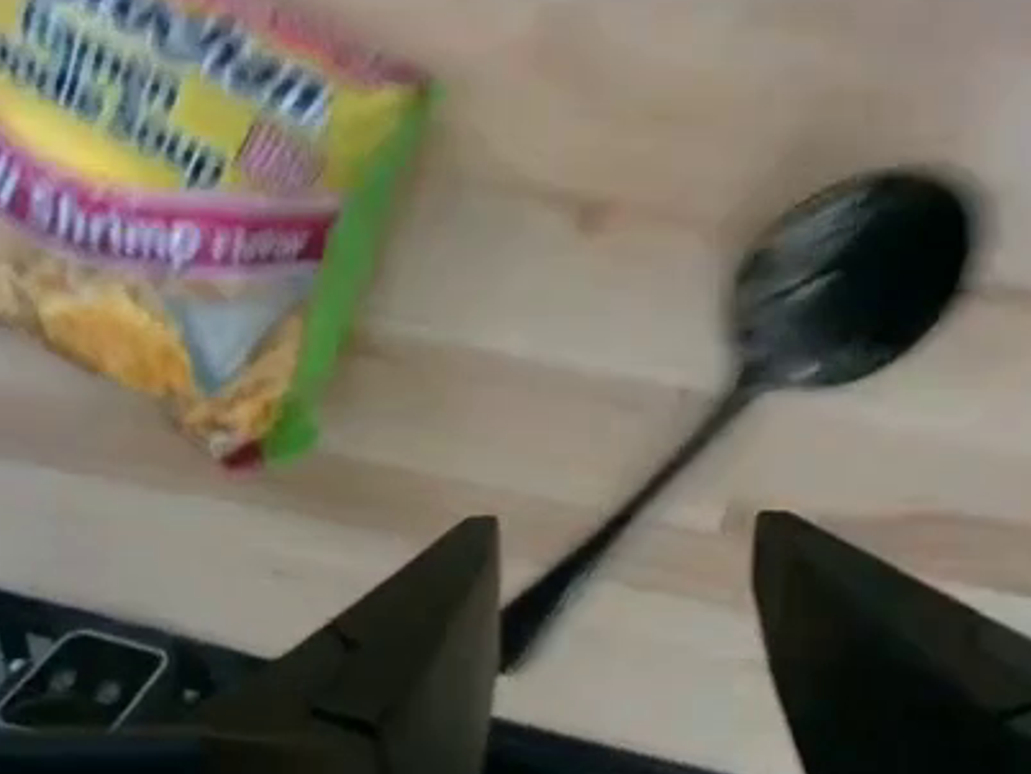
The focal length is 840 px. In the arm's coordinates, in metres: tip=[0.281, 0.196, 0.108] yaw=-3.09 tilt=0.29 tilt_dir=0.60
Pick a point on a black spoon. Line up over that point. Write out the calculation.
Black spoon: pixel (839, 283)
Going straight down, the gripper lands at: (726, 271)
Error right in the picture ≈ 0.026 m
Error up in the picture ≈ 0.005 m
Picture right, in the arm's axes = (cos(yaw), sin(yaw)) = (cos(-3.09), sin(-3.09)) = (-0.999, -0.052)
Picture up, in the arm's axes = (-sin(yaw), cos(yaw)) = (0.052, -0.999)
Move = error right × picture right + error up × picture up = 0.026 × (-0.999, -0.052) + 0.005 × (0.052, -0.999) = (-0.026, -0.006) m
Goal = tip + move = (0.281, 0.196) + (-0.026, -0.006) = (0.255, 0.190) m
Distance to move = √((-0.026)² + (-0.006)²) = 0.027 m
Already lined up (within 0.02 m)? 0.027 ≥ 0.02, so no
